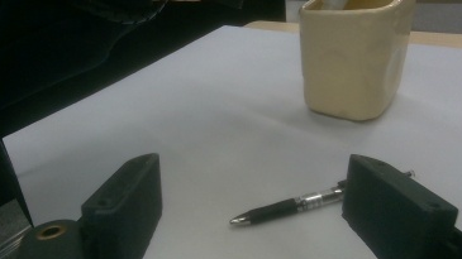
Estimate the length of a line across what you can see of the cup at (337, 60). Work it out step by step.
Physical size ≈ 9.6 cm
Edge pixels: (301, 60), (404, 60)
Apparent size = 404 − 301 = 103 px
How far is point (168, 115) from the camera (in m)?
0.382
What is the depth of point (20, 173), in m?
0.352
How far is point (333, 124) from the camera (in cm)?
29.2
